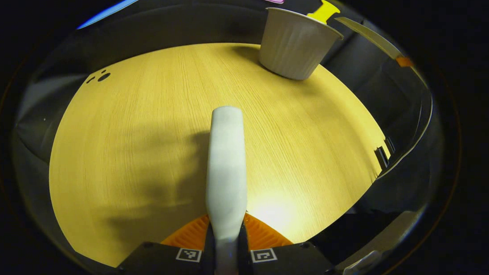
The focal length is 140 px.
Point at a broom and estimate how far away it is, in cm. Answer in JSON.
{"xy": [226, 164], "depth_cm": 12.2}
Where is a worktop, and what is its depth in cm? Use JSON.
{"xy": [126, 133], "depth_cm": 21.3}
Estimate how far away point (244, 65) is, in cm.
33.7
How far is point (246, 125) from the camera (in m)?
0.245
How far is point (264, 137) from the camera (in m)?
0.239
